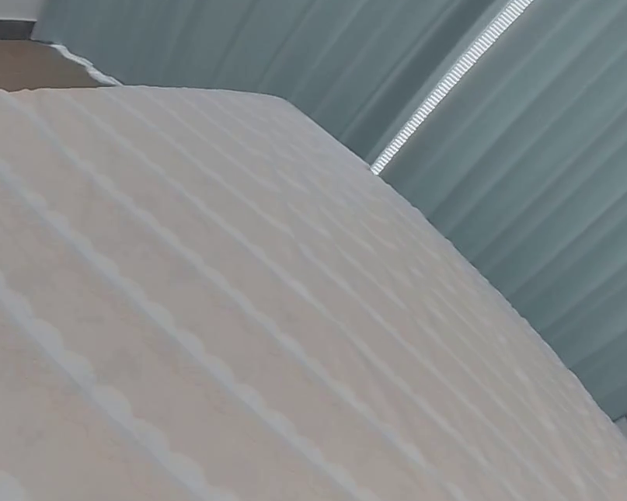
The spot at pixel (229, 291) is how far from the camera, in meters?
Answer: 0.335 m
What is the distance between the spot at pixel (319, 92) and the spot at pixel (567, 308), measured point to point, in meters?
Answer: 1.095 m
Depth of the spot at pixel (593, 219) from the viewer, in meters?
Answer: 1.163 m
